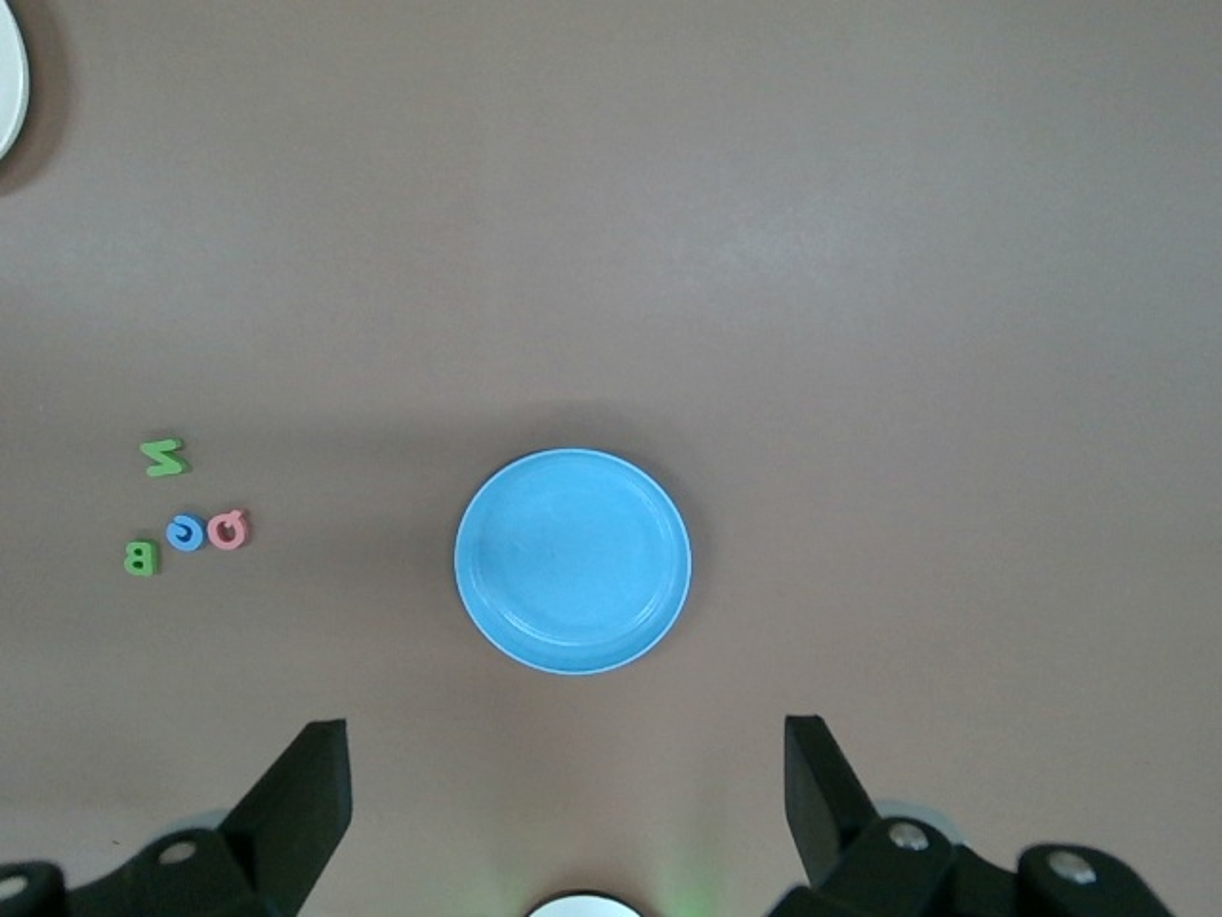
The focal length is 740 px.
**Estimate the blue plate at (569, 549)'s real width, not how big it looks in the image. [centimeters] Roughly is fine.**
20

